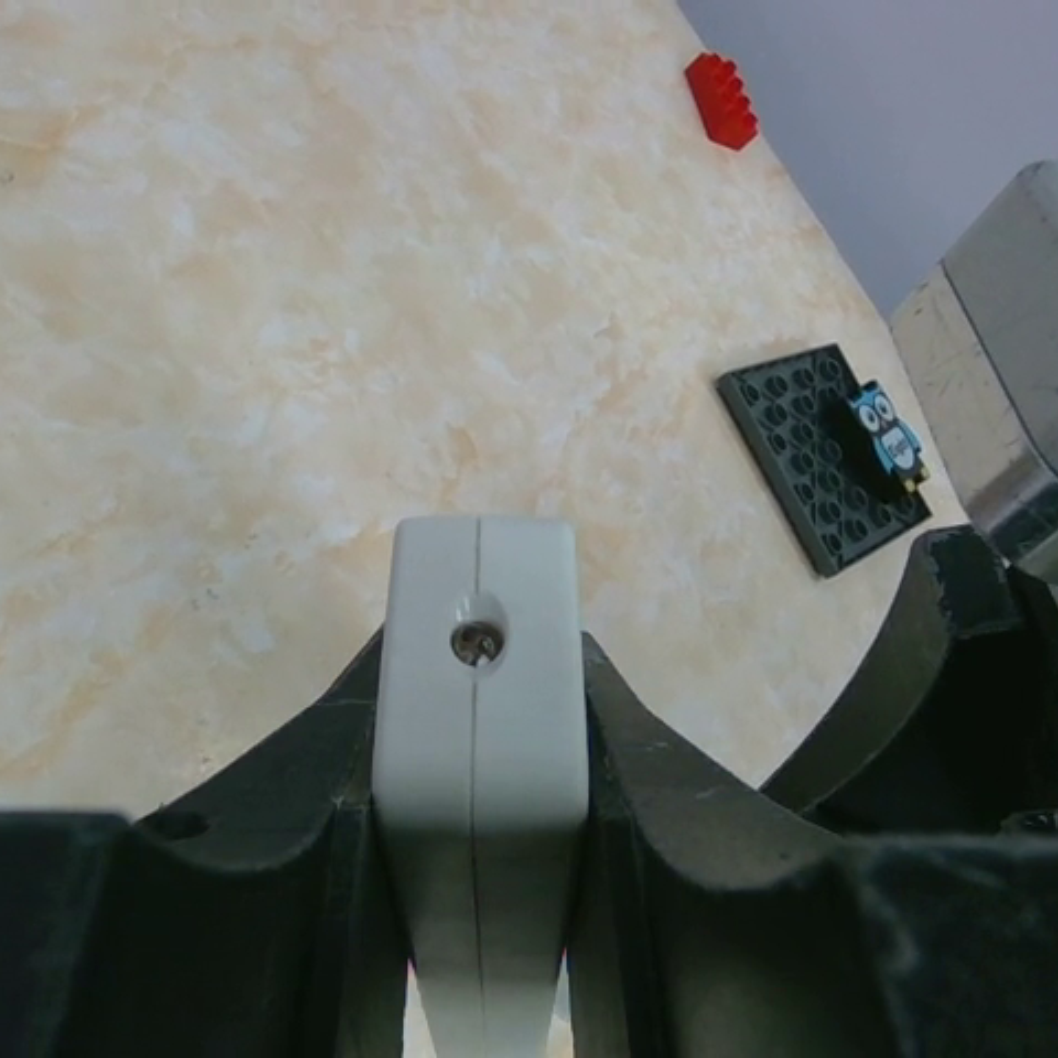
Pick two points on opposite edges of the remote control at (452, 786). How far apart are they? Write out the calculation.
Real span ≈ 2.0 cm
Opposite edges: (373, 786), (587, 786)
Apparent span = 587 − 373 = 214 px
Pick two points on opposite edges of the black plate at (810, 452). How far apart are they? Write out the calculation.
Real span ≈ 12.8 cm
Opposite edges: (772, 360), (876, 549)
Apparent span = √((876 − 772)² + (549 − 360)²) = 216 px
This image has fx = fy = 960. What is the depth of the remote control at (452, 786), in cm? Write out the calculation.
Depth = focal length × real span ÷ apparent span = 960 × 2.0 ÷ 214 = 9.0 cm
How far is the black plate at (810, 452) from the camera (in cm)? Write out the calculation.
Depth = focal length × real span ÷ apparent span = 960 × 12.8 ÷ 216 = 56.9 cm
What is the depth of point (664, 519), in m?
0.479
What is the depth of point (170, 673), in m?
0.313
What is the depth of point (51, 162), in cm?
36.2
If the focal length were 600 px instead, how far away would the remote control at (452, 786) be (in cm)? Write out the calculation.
Depth = focal length × real span ÷ apparent span = 600 × 2.0 ÷ 214 = 5.6 cm
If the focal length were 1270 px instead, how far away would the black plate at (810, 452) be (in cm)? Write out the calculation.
Depth = focal length × real span ÷ apparent span = 1270 × 12.8 ÷ 216 = 75.3 cm
